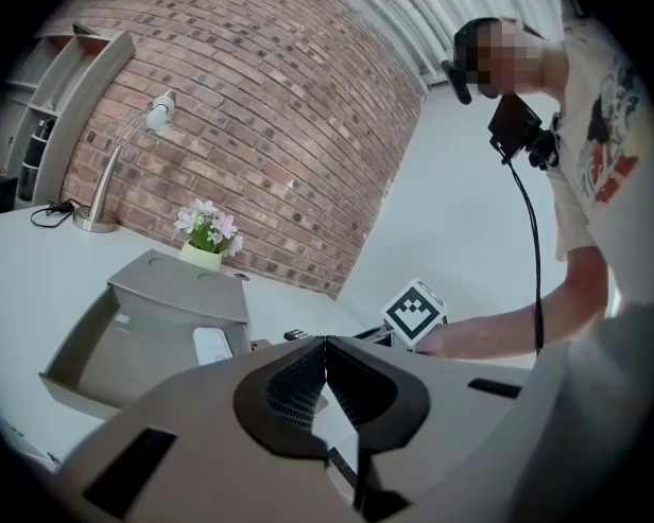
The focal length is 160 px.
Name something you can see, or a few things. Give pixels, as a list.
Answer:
- desk lamp (102, 189)

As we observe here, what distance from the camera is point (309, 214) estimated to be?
68.4cm

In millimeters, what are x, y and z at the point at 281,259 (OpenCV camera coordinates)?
(-196, -9, 680)

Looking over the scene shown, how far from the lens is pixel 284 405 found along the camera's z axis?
0.061 metres

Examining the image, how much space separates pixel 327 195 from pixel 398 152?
0.623 meters

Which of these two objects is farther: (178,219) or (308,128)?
(308,128)

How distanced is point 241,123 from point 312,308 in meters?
0.737

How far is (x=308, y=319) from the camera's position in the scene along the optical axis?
1.606ft

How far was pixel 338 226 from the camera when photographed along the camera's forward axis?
78.8 cm

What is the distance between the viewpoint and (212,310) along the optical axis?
0.227 metres

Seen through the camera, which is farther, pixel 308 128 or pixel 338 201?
pixel 338 201

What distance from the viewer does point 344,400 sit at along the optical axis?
8.6cm

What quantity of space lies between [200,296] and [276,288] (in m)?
0.380

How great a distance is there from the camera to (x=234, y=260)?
569 millimetres

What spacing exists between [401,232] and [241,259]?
0.774 metres

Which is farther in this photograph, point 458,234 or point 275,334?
point 458,234

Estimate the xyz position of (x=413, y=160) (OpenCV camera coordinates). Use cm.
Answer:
(54.6, -63.3, 83.8)

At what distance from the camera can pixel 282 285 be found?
26.83 inches
